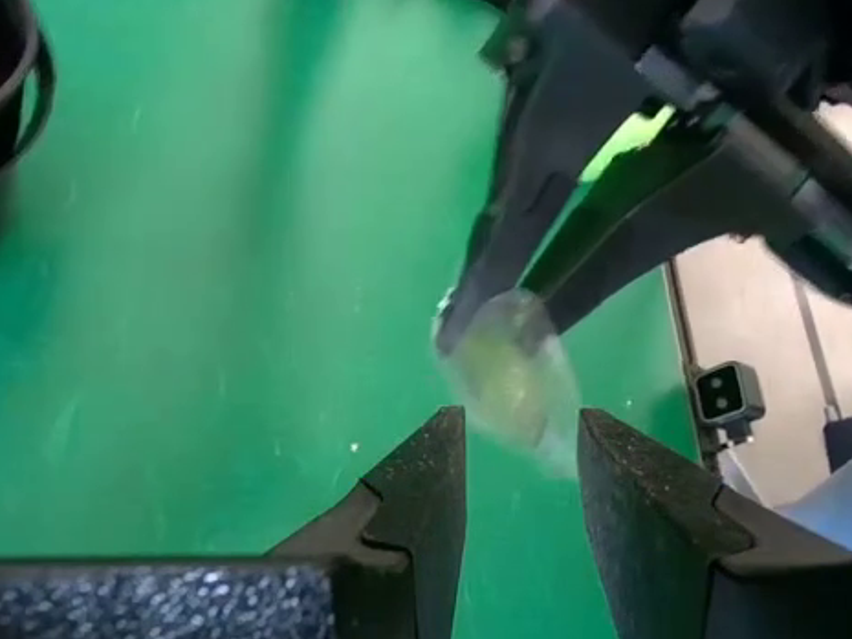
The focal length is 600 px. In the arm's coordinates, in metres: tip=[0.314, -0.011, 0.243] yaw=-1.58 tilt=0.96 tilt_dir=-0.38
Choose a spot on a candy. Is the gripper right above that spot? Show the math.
Candy: pixel (510, 368)
Spot straight below the gripper: (266, 584)
Gap right in the image ~ 0.003 m
Gap up in the image ~ 0.018 m
Image right, in the arm's axes = (cos(yaw), sin(yaw)) = (cos(-1.58), sin(-1.58)) = (-0.009, -1.000)
Image up, in the arm's axes = (-sin(yaw), cos(yaw)) = (1.000, -0.009)
Move = gap right * image right + gap up * image up = 0.003 * (-0.009, -1.000) + 0.018 * (1.000, -0.009) = (0.018, -0.003) m
New position = tip + move = (0.314, -0.011) + (0.018, -0.003) = (0.332, -0.014) m
Length of the move = sqrt(0.018**2 + (-0.003)**2) = 0.018 m
Lined up (within 0.02 m)? 0.018 < 0.02, so yes
